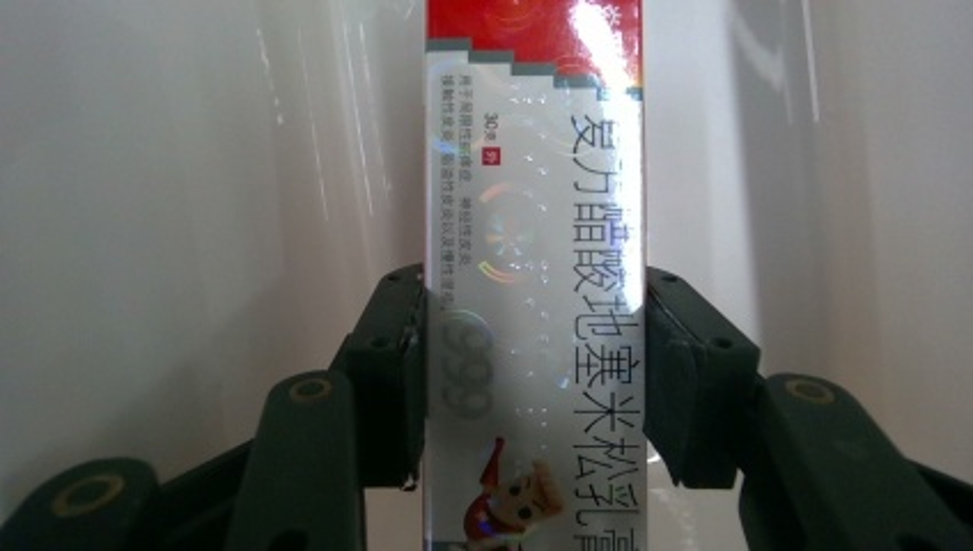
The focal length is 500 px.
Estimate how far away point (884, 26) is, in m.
0.162
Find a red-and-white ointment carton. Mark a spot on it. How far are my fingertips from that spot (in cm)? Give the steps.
Where the fingertips would meet: pixel (525, 304), depth ≈ 11.2 cm
Red-and-white ointment carton: pixel (535, 189), depth ≈ 8.7 cm
Ahead = object depth − fingertip depth = 8.7 − 11.2 = -2.5 cm
Right of the fingertips ≈ 0.0 cm
Down from the fingertips ≈ -2.1 cm
Straight-line distance = √(ahead² + right² + down²) = √((-2.5)² + 0.0² + (-2.1)²) = 3.3 cm
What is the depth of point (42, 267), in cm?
17.5
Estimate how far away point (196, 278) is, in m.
0.174
